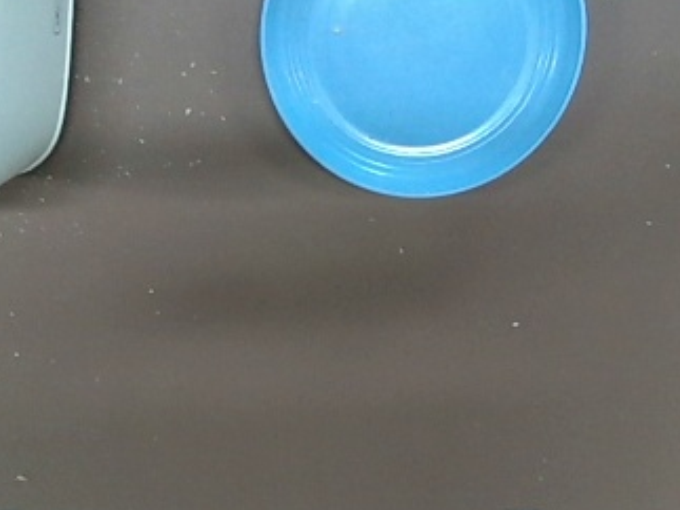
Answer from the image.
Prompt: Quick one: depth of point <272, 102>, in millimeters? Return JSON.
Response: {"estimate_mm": 525}

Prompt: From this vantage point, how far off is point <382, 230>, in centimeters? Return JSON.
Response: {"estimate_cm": 55.7}

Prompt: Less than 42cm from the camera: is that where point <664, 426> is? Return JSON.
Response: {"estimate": false}

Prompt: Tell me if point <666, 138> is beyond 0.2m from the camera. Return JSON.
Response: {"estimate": true}

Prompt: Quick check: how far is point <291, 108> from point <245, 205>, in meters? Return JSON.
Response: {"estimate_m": 0.078}

